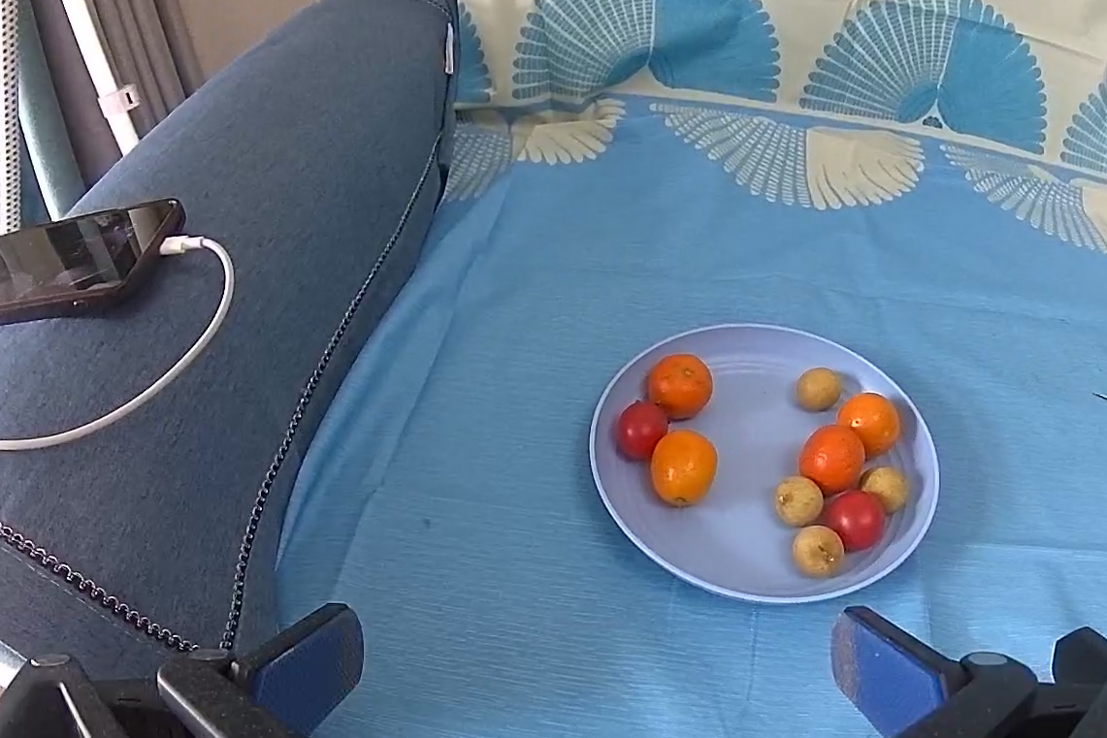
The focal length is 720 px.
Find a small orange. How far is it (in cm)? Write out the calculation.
Position in the image: (683, 461)
Opposite edges: (683, 430), (683, 506)
Apparent size = 506 - 430 = 76 px
Physical size: about 4.1 cm
Depth = focal length * physical size / apparent size = 720 * 4.1 / 76 = 38.8 cm
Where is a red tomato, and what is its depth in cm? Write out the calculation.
Position in the image: (640, 426)
Opposite edges: (622, 454), (655, 403)
Apparent size = sqrt((655 - 622)^2 + (454 - 403)^2) = 61 px
Physical size: about 3.4 cm
Depth = focal length * physical size / apparent size = 720 * 3.4 / 61 = 40.1 cm
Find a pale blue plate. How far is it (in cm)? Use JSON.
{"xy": [727, 544], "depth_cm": 37.3}
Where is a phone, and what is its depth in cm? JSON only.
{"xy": [80, 264], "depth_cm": 28.3}
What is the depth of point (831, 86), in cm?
62.7
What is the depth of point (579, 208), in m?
0.56
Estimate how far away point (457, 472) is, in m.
0.41
